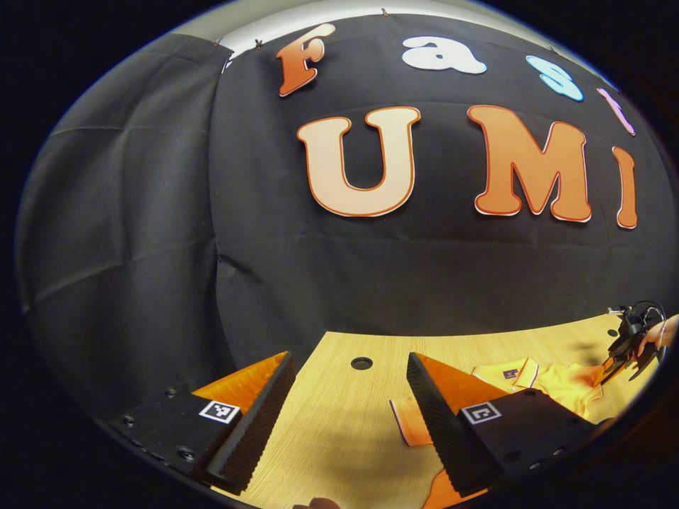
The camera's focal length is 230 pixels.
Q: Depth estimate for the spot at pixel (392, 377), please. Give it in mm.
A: 430 mm.
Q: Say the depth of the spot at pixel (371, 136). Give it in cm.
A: 49.4 cm.
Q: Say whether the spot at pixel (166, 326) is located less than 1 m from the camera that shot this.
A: Yes.
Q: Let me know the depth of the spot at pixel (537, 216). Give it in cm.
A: 38.6 cm.
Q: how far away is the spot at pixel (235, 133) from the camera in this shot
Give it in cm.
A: 55.3 cm.
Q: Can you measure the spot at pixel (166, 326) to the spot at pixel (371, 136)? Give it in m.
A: 0.782 m.
